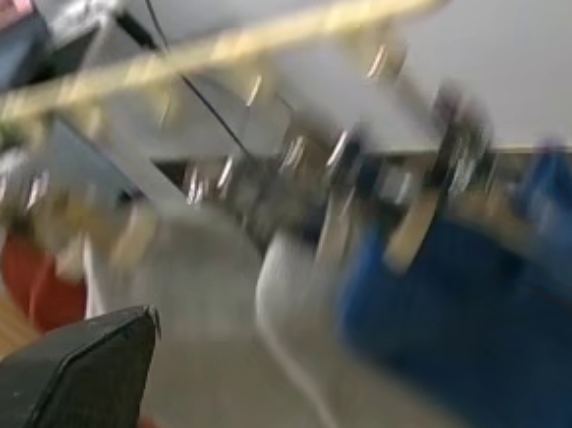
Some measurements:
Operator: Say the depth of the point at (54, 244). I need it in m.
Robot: 0.304 m
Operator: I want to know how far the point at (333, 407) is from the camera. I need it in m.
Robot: 0.265 m
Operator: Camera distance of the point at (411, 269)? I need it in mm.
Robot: 228 mm
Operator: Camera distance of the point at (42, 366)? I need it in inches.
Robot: 3.1 in
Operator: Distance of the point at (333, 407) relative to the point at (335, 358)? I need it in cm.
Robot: 2.2 cm
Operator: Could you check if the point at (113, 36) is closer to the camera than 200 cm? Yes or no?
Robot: Yes
